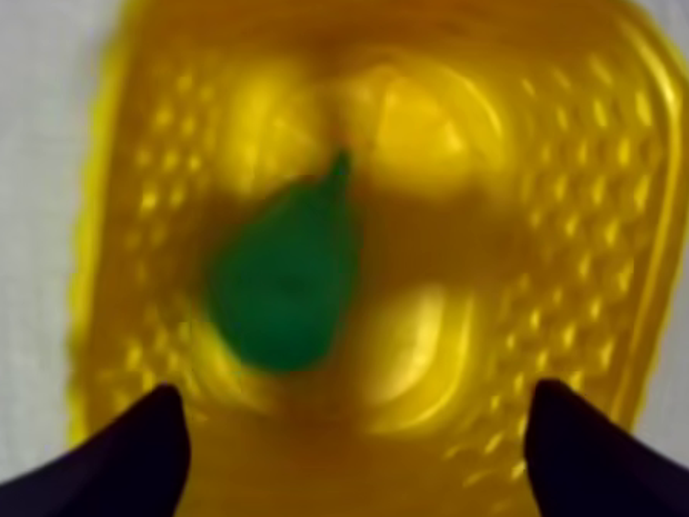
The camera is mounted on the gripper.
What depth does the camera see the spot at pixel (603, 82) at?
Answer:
192 millimetres
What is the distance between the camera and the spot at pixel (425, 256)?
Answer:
262 millimetres
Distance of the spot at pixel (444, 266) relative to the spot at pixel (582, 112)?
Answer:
92 millimetres
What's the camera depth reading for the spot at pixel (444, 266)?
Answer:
263 millimetres
